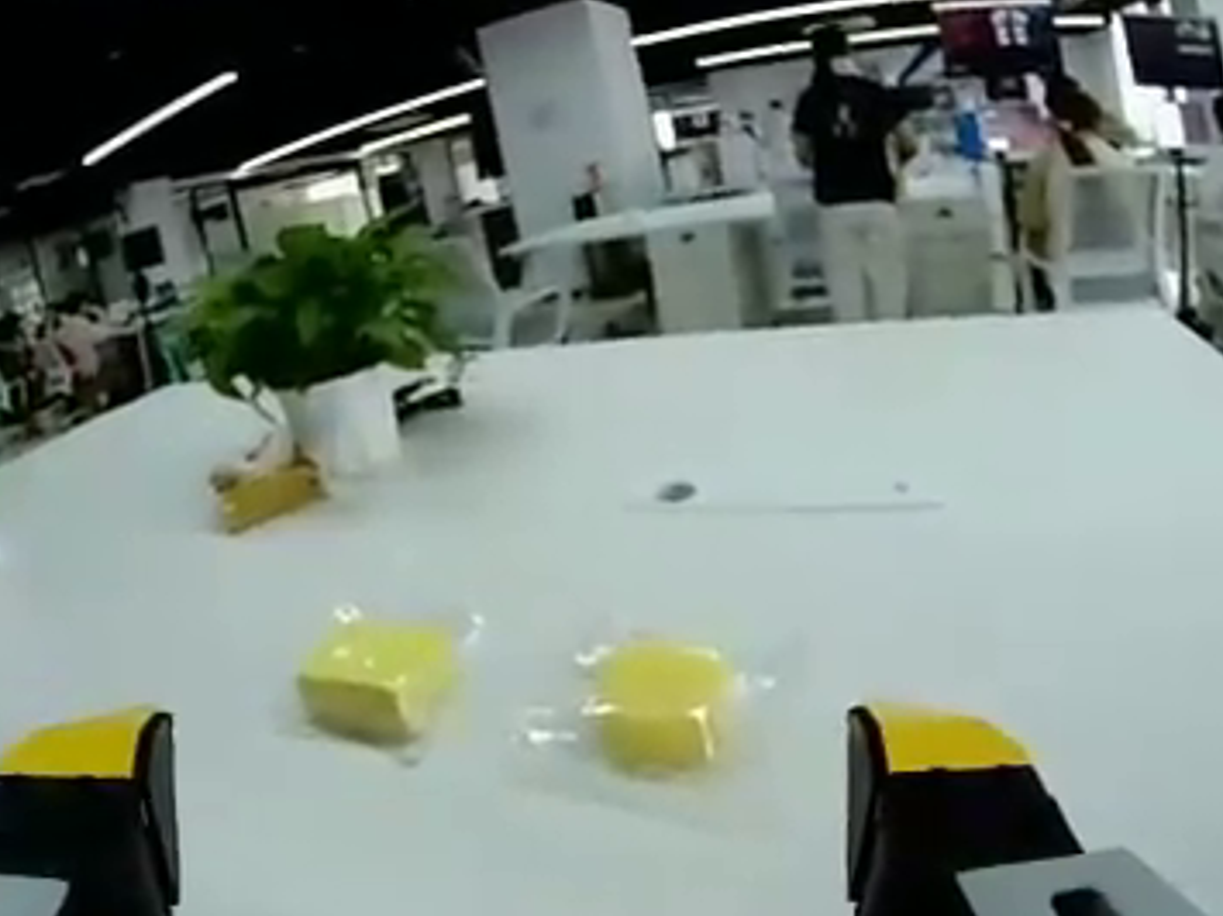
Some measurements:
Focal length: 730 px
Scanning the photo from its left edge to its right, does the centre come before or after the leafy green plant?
after
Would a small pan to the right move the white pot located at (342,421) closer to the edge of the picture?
yes
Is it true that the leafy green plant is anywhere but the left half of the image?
no
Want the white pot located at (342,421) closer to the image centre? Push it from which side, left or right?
left
